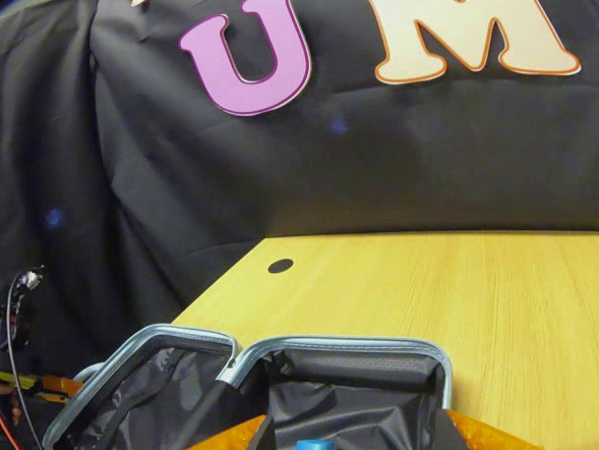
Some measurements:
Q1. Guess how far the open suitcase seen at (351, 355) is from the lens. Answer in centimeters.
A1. ~29.7 centimeters

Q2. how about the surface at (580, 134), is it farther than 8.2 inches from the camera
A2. Yes

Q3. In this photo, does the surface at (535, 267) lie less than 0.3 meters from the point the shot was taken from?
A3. No

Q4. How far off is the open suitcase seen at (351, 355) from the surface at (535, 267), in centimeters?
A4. ~37.2 centimeters

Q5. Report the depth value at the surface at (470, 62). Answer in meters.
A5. ~0.435 meters

